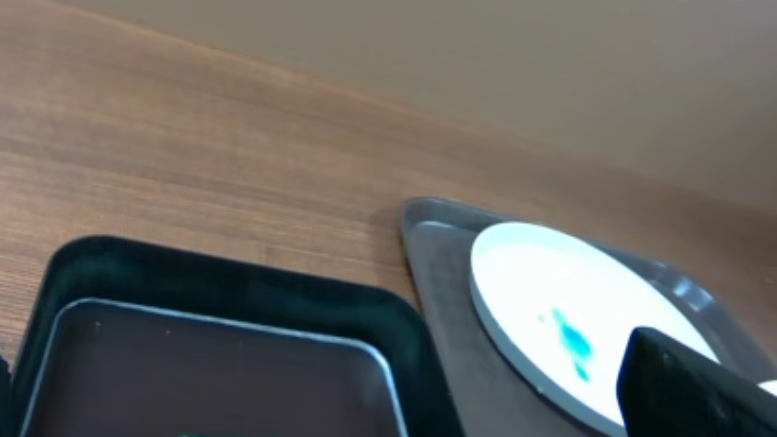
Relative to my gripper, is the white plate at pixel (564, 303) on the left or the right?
Right

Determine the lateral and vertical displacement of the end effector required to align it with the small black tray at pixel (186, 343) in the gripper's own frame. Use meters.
Left 0.06 meters, down 0.15 meters

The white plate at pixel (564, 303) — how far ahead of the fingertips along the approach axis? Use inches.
11 inches

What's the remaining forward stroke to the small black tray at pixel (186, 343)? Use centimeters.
15 centimeters

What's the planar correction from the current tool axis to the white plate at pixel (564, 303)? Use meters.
Right 0.18 meters, down 0.22 meters

